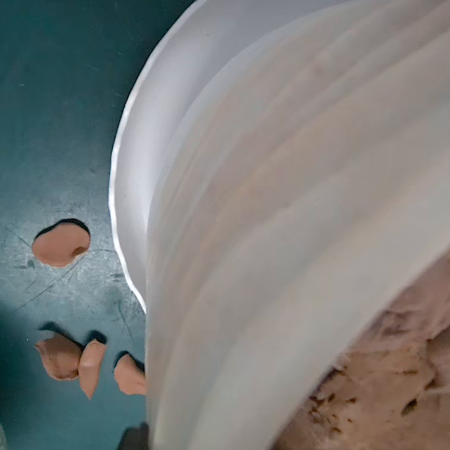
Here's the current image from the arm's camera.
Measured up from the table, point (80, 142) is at 0mm.
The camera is 206mm above the table.
